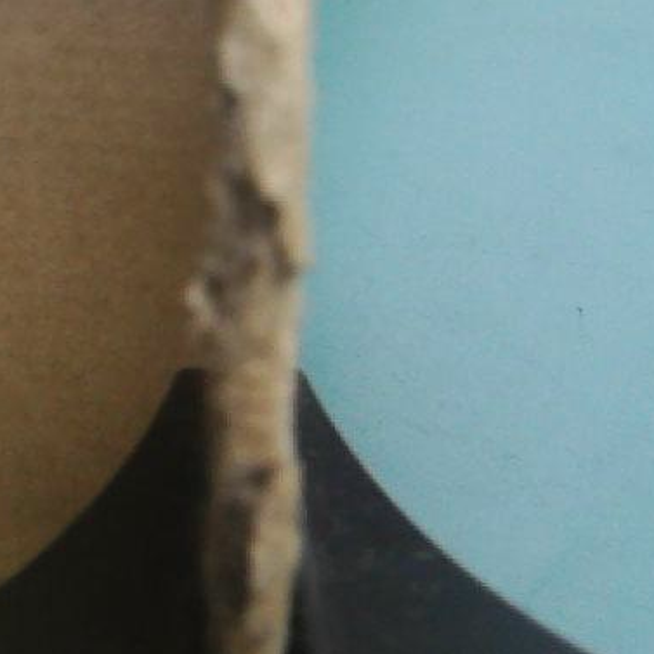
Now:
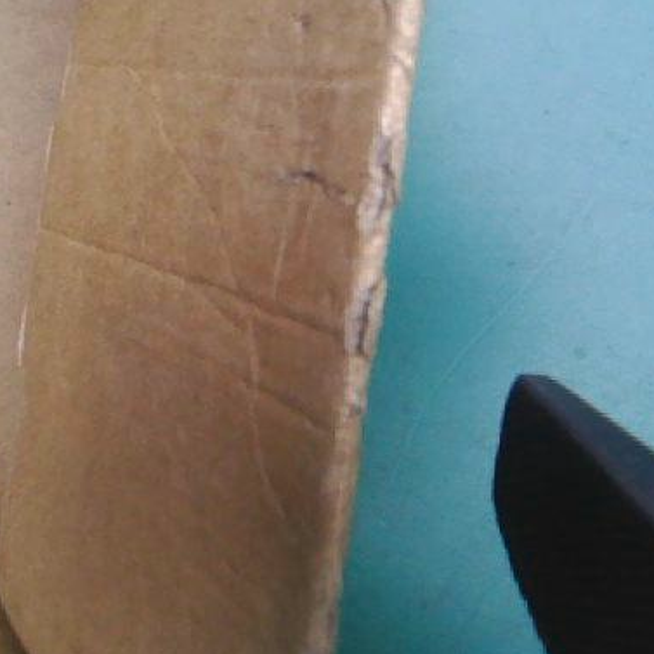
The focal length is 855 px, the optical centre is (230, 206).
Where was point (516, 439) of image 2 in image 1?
on the gripper
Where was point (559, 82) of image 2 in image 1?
[374, 342]
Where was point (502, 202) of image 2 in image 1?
[335, 412]
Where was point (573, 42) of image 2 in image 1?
[384, 319]
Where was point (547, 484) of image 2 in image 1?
on the gripper
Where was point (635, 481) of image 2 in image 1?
on the gripper
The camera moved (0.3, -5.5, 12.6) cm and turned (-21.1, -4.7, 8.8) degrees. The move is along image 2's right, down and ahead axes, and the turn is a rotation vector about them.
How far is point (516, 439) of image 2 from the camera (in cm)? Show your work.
In image 1: it moves with the camera, so can't triangulate
Depth by eye ≈ 11.4 cm
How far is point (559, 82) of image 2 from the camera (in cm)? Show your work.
In image 1: (374, 342)
Lens distortion: small
Corrected for the turn = (374, 342) rotated by (21.1, 4.7, -8.8) degrees = (446, -6)
Shift in x = 446 - 559 = -113 px
Pixels from centre = 446 - 230 = 216 px
Depth = (focal length × move right - pixels from centre × move ahead) / shift = (855 × 0.3 - 216 × 12.6) / (-113) = (256.5 - 2721.6) / (-113) = -2465.1 / (-113) = 21.8 cm
